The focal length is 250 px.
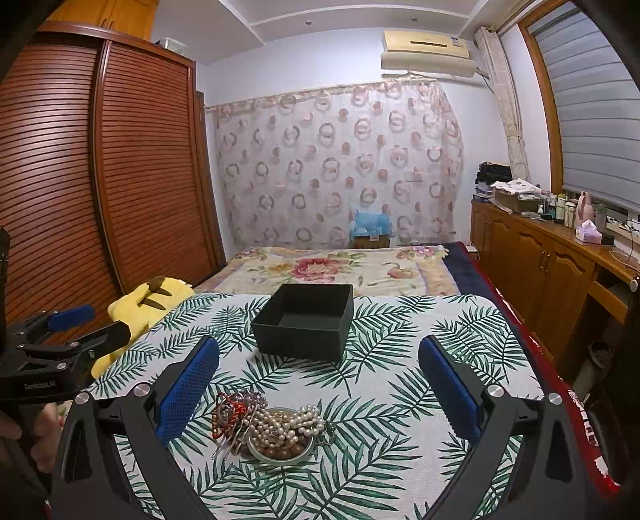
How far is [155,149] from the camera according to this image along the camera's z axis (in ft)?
2.97

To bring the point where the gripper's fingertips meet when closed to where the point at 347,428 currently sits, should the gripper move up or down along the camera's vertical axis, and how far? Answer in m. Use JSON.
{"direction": "down", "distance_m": 0.133}

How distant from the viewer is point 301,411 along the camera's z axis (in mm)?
238

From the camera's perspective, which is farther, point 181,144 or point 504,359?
point 181,144

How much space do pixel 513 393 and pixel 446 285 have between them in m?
0.89

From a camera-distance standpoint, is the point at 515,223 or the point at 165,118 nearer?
the point at 165,118

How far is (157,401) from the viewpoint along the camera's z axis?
0.06 metres

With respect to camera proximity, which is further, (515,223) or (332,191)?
(332,191)

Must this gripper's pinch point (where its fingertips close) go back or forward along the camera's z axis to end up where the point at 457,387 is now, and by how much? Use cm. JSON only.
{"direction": "back", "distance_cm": 5.8}

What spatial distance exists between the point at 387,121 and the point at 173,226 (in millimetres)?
1851

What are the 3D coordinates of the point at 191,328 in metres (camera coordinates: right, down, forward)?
(-0.248, 0.114, 0.426)

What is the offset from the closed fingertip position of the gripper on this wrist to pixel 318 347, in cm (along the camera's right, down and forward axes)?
(-0.2, 6.6, 18.7)

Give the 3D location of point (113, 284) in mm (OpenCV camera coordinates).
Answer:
(-838, 59, 748)

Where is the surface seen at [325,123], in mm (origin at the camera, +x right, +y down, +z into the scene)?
(57, -1288, 1892)

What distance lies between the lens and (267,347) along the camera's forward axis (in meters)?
0.34

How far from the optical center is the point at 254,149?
6.734 ft

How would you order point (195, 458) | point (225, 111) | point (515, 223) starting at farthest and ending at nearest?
point (225, 111) → point (515, 223) → point (195, 458)

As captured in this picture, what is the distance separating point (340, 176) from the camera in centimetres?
206.7

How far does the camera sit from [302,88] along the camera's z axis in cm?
178.5

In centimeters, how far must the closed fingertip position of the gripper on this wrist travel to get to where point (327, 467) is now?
16.2

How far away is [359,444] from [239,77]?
274.3 centimetres

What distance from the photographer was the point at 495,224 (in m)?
1.52

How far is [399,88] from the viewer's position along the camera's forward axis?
5.393 feet

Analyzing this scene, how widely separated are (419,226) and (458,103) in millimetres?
1271

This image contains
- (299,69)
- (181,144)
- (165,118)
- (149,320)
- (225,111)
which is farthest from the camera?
(225,111)

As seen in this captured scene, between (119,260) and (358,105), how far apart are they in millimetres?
2076

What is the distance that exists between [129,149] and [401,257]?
1.52 meters
